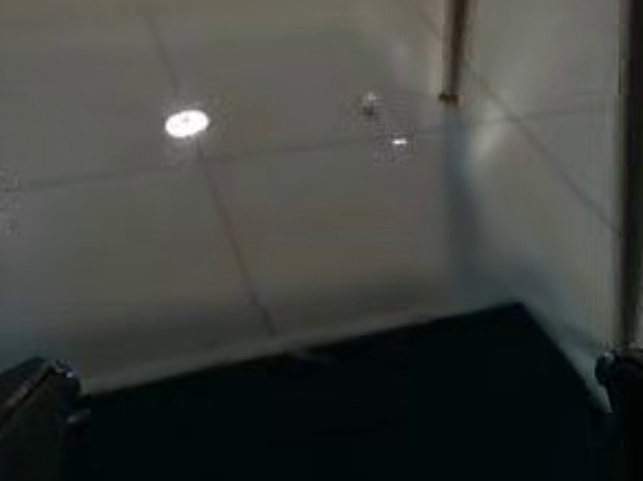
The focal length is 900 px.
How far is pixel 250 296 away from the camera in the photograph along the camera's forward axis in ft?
3.919

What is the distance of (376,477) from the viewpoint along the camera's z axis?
38.62 inches

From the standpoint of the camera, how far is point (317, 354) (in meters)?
1.116

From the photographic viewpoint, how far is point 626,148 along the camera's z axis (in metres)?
0.984
